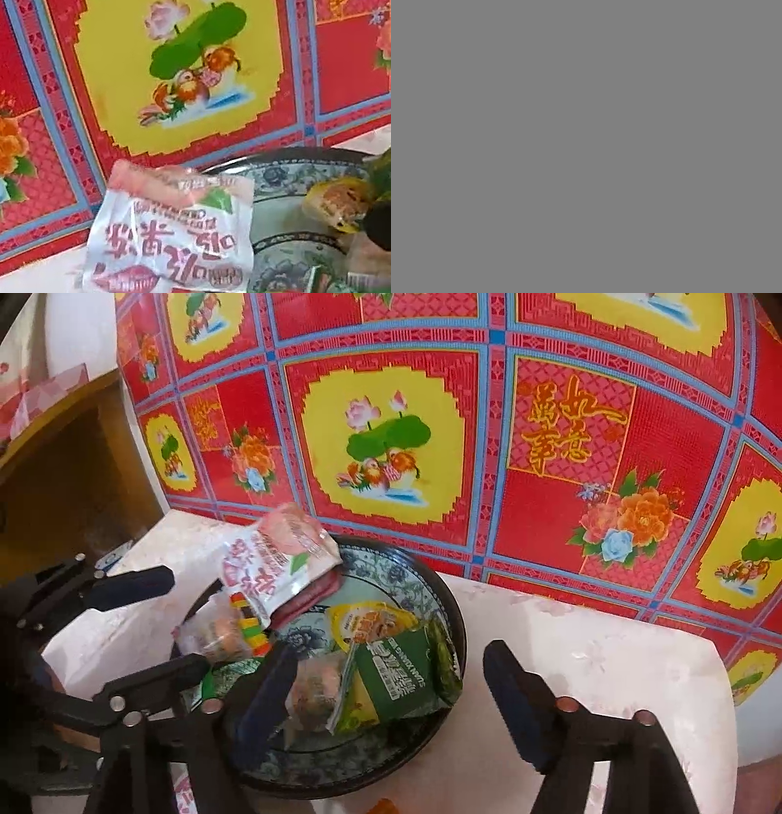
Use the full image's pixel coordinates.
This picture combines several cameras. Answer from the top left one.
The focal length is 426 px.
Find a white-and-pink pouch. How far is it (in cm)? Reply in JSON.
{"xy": [171, 244], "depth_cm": 17.2}
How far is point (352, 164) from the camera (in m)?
0.230
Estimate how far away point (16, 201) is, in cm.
22.6
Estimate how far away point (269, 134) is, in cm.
27.1
